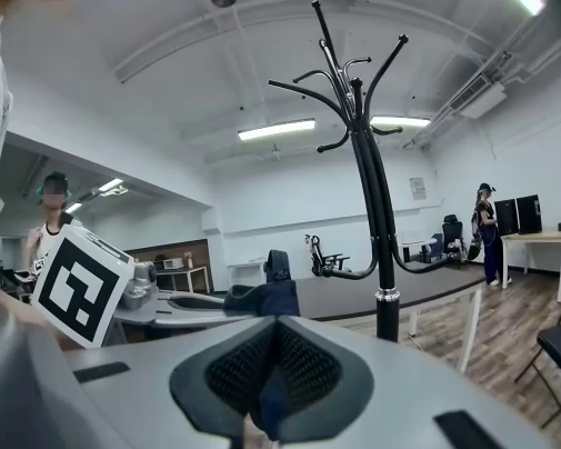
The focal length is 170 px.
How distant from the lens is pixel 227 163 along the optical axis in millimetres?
3698

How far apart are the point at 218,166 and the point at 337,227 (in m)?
3.045

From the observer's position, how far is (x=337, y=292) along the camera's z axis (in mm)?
986

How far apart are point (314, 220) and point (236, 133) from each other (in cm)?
234.2

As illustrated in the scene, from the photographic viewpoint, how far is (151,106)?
6.305 feet

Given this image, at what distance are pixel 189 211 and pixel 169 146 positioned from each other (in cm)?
160.3

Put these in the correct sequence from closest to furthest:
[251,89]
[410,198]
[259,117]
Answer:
[251,89]
[259,117]
[410,198]

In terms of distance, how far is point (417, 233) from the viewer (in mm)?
2700

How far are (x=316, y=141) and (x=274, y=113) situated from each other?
1.150m

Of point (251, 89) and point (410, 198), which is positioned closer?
point (251, 89)

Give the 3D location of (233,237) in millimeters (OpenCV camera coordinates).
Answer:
(-1050, 282, 3679)

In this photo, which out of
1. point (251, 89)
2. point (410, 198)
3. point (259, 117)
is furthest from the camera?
point (410, 198)

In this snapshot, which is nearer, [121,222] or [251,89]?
[251,89]

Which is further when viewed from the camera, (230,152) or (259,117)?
(230,152)

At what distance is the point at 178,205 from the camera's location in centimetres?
360.3

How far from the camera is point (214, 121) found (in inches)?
103.57

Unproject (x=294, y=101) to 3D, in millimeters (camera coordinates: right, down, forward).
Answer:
(250, -2052, 2485)

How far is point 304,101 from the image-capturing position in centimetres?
250.0

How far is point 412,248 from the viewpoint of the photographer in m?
2.937

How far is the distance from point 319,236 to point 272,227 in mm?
1018

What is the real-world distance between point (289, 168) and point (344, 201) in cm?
140.9

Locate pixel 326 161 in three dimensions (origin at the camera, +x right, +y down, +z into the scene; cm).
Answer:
(101.4, -140.4, 359.5)

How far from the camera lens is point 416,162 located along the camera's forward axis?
3388mm
